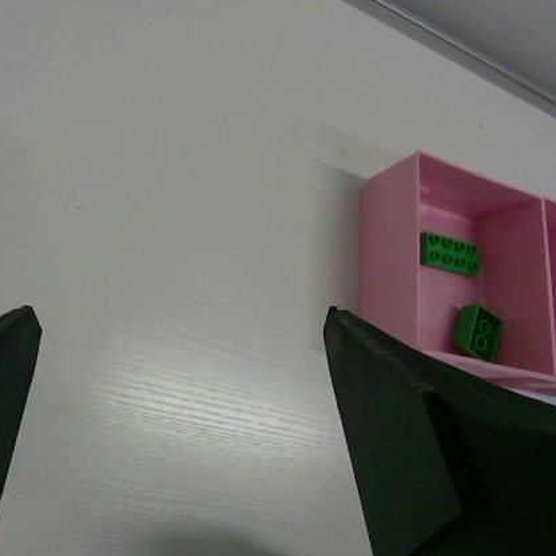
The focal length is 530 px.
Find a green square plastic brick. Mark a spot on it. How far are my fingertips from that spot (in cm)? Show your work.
Where the fingertips would meet: at (179, 319), depth ≈ 14.9 cm
Green square plastic brick: at (479, 328), depth ≈ 46.9 cm
Ahead = object depth - fingertip depth = 46.9 - 14.9 = 32.0 cm
Right of the fingertips ≈ 25.6 cm
Down from the fingertips ≈ 4.8 cm
Straight-line distance = √(ahead² + right² + down²) = √(32.0² + 25.6² + 4.8²) = 41.3 cm
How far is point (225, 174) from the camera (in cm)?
43.2
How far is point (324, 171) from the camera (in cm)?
47.4
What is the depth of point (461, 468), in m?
0.072
